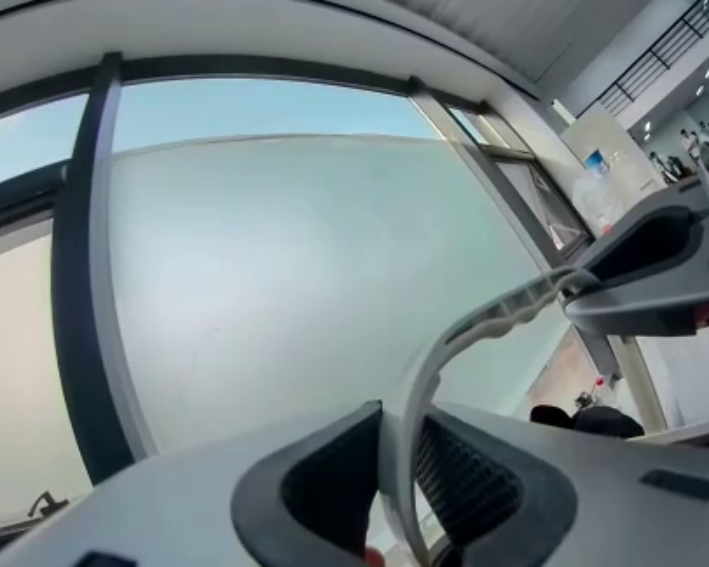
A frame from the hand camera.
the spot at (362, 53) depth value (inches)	47.4
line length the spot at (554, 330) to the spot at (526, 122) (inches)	73.0
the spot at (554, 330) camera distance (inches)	39.4
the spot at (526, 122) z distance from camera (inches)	68.7
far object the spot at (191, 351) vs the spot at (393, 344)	spot at (393, 344)
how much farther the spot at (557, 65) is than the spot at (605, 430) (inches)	62.0
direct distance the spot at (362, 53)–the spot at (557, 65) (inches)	109.9
